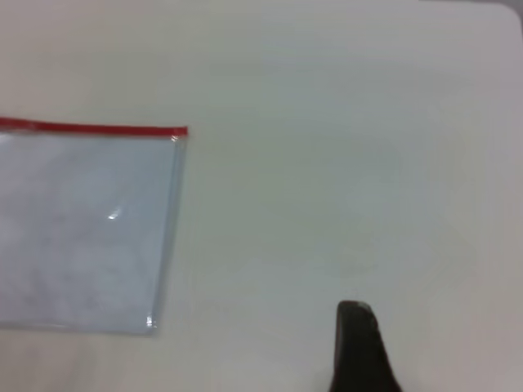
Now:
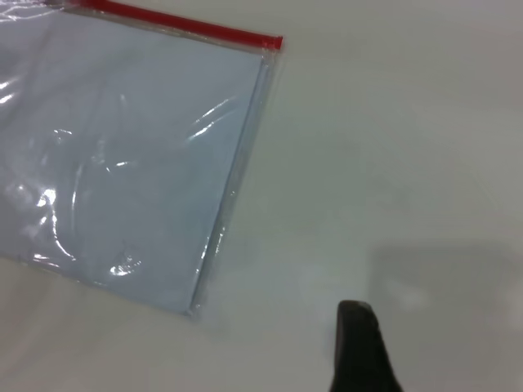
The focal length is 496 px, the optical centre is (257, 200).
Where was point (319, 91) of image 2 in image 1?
[220, 155]
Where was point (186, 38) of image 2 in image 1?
[116, 136]
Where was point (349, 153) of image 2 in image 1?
[250, 192]
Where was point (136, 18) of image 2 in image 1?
[75, 128]
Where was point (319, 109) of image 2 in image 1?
[223, 166]
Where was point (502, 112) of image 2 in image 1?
[341, 147]
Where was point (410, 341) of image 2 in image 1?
[320, 310]
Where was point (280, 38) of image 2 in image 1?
[186, 127]
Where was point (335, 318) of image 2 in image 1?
[265, 308]
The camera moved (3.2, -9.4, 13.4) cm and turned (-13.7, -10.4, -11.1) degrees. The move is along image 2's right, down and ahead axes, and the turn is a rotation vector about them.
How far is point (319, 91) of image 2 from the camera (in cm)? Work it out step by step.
In image 1: (220, 155)
Lens distortion: small
Corrected for the turn = (220, 155) rotated by (13.7, 10.4, 11.1) degrees = (333, 32)
Shift in y = 32 − 91 = -59 px
Pixels from centre = 32 − 200 = -168 px
Depth = (focal length × move down − pixels from centre × move ahead) / shift = (496 × (-9.4) − (-168) × 13.4) / (-59) = (-4662.4 − (-2251.2)) / (-59) = -2411.2 / (-59) = 40.9 cm
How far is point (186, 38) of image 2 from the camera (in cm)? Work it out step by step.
In image 1: (116, 136)
Lens distortion: small
Corrected for the turn = (116, 136) rotated by (13.7, 10.4, 11.1) degrees = (230, -5)
Shift in x = 230 − 186 = 44 px
Pixels from centre = 230 − 257 = -27 px
Depth = (focal length × move right − pixels from centre × move ahead) / shift = (496 × 3.2 − (-27) × 13.4) / 44 = (1587.2 − (-361.8)) / 44 = 1949 / 44 = 44.3 cm
